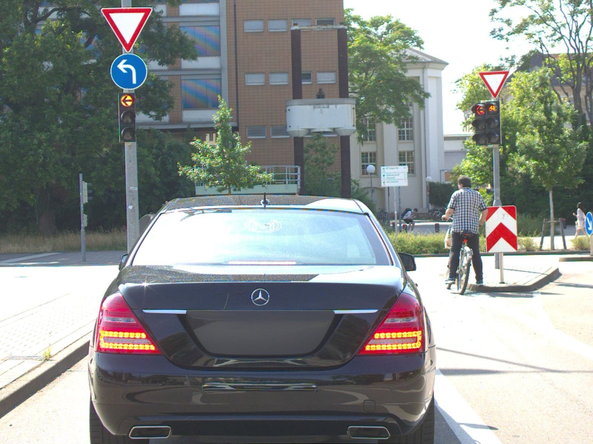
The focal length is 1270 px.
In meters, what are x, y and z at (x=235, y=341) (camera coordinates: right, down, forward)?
(-0.29, 0.57, 6.11)

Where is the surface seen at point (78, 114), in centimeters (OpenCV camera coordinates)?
(-1029, -503, 6001)

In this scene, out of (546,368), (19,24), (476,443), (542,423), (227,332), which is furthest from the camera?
(19,24)

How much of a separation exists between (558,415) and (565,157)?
123 ft

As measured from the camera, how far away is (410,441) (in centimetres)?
601

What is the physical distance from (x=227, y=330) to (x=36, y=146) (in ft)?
175

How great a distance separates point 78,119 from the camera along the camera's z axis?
59732mm

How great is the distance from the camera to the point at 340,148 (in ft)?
245

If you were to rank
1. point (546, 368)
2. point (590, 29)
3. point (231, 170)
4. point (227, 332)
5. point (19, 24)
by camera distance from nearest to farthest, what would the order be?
point (227, 332) < point (546, 368) < point (231, 170) < point (19, 24) < point (590, 29)

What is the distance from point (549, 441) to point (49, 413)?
11.3 feet

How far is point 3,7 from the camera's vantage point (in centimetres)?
5874

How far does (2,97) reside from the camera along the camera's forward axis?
195 feet

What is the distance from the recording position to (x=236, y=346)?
611cm

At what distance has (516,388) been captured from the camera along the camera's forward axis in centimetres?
1026

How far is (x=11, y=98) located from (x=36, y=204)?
5.96 metres

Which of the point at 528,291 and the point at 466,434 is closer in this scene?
the point at 466,434

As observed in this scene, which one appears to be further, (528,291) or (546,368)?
(528,291)

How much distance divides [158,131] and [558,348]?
195 ft

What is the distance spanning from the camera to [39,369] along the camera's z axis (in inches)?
407

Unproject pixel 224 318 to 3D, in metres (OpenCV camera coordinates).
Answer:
(-0.34, 0.46, 6.03)

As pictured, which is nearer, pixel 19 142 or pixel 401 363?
pixel 401 363

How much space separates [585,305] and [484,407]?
29.7ft

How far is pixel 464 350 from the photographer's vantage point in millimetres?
12773
